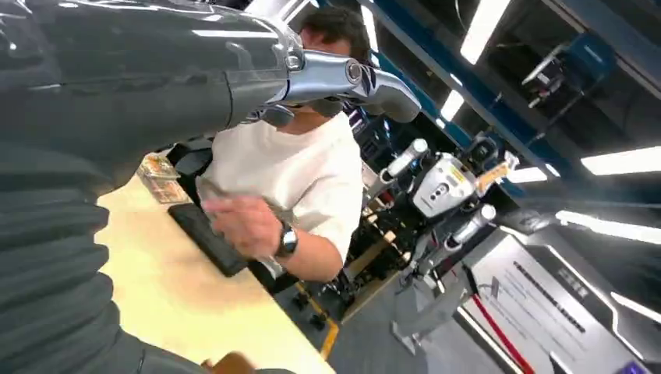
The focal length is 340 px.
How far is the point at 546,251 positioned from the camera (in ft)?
16.432

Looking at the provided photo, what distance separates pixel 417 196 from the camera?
190.4 cm

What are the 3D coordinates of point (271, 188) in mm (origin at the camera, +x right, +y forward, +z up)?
(-149, 779, -1)

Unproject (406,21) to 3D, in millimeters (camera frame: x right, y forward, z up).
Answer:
(775, 3634, 1832)

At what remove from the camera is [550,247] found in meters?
5.028

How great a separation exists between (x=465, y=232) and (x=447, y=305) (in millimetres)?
1486

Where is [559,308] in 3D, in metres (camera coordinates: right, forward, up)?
(3.320, 4.904, -1.776)

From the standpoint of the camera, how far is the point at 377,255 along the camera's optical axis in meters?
2.099

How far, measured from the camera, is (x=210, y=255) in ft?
1.831

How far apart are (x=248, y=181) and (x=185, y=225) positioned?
257 millimetres

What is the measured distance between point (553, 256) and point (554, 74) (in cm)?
407.3

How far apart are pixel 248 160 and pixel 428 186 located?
132.2 cm

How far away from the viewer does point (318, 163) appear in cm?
76.7

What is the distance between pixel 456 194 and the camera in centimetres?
187.6

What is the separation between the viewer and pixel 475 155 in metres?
1.974

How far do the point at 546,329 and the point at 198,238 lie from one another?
578.6 centimetres

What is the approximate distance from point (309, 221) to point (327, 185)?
3.61 inches

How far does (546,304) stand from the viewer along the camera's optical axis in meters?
4.902
